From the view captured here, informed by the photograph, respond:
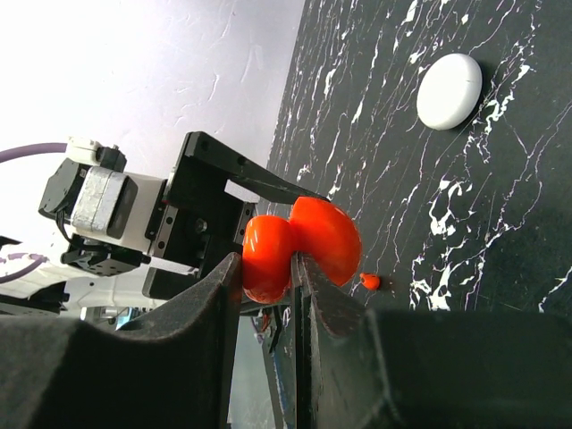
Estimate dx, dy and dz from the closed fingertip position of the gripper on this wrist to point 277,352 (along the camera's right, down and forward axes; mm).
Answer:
(-7, 205, 430)

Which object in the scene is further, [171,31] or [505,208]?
[171,31]

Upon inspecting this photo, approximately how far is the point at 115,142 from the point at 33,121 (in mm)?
157

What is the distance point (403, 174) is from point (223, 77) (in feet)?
1.824

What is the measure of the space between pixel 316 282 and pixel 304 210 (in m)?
0.049

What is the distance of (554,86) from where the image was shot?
7.02 inches

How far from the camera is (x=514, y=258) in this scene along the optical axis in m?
0.189

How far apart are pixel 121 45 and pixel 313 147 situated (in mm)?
450

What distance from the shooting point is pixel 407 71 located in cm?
30.7

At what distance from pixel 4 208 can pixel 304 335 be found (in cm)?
95.8

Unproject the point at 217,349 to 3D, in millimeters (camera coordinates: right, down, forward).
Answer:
(-17, 32, 84)

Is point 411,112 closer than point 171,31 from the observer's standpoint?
Yes

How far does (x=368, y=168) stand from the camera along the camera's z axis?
35.5 centimetres

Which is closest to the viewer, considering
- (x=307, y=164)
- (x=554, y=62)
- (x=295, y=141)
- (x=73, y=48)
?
(x=554, y=62)

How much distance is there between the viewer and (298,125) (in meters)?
0.609

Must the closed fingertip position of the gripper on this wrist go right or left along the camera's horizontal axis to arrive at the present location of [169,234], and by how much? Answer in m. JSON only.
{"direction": "left", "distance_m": 0.079}

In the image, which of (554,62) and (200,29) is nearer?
(554,62)

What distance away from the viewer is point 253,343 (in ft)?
2.454

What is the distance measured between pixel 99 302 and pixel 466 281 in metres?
0.529

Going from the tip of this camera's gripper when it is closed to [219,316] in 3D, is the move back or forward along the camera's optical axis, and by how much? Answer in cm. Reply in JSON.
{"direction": "back", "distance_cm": 6.4}

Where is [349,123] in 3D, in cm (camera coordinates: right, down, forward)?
(7.4, -11.0, 40.9)

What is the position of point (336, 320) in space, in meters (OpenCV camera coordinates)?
(0.011, 0.022, 0.075)

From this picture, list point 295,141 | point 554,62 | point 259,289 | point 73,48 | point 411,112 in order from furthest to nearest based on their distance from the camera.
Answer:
1. point 73,48
2. point 295,141
3. point 411,112
4. point 554,62
5. point 259,289

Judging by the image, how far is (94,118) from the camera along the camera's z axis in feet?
2.395

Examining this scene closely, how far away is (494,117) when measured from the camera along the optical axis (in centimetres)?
21.2

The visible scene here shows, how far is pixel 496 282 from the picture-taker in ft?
0.650

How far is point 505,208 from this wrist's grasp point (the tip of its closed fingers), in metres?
0.143
